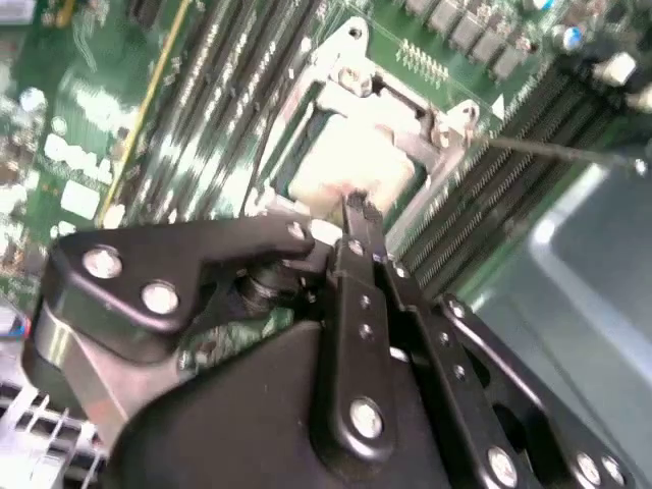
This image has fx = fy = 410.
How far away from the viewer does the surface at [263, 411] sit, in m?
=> Roughly 0.065 metres from the viewpoint.
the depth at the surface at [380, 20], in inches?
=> Estimated at 5.7 inches.
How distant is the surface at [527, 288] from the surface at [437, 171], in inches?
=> About 2.7 inches.
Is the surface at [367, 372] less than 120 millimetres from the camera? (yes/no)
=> Yes.
